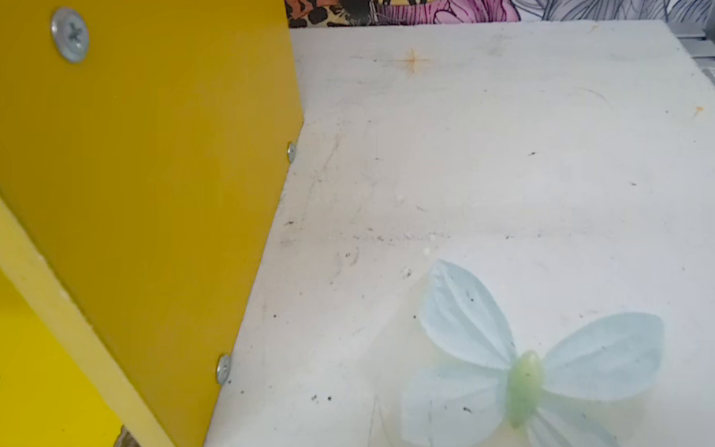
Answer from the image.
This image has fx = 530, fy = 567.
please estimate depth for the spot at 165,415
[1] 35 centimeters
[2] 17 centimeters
2
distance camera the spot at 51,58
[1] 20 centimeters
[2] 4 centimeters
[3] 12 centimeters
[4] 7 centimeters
3
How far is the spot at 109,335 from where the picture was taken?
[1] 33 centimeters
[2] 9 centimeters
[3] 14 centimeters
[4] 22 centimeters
3
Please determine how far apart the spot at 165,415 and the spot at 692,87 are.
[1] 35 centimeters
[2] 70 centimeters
1
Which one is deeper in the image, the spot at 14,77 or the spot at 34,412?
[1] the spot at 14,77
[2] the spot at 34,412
2
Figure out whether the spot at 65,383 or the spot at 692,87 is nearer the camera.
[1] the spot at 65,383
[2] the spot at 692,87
1
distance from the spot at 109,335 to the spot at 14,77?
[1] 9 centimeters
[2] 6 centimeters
2
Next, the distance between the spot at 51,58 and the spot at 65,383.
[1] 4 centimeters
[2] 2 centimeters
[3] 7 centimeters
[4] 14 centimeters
4
